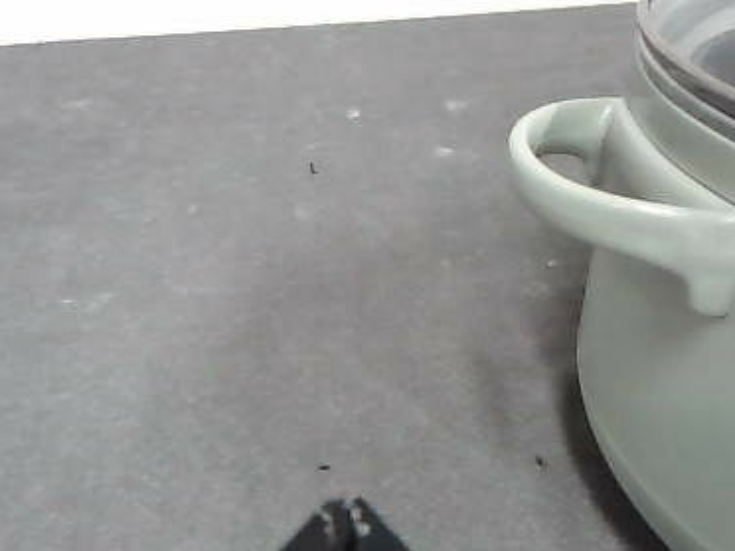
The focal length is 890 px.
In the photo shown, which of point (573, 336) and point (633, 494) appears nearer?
point (633, 494)

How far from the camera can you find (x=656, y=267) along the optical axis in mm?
222

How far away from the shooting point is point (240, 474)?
306 millimetres

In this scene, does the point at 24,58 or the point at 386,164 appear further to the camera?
the point at 24,58

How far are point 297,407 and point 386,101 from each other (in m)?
0.315

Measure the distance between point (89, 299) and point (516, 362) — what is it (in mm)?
195

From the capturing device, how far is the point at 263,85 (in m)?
0.643

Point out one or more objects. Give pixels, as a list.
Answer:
- side handle (625, 198)

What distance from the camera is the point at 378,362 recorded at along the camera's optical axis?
0.360 m

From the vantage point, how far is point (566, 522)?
283 millimetres

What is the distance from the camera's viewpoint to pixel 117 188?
1.671ft

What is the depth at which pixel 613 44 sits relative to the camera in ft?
2.201

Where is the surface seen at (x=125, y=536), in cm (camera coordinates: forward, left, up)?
(28.4, 7.8, -8.5)

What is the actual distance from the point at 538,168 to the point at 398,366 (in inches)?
6.28

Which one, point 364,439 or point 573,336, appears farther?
point 573,336

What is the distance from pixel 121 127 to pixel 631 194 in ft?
1.432

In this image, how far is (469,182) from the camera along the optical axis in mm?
493

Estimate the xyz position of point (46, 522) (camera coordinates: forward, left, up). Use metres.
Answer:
(0.290, 0.106, -0.082)
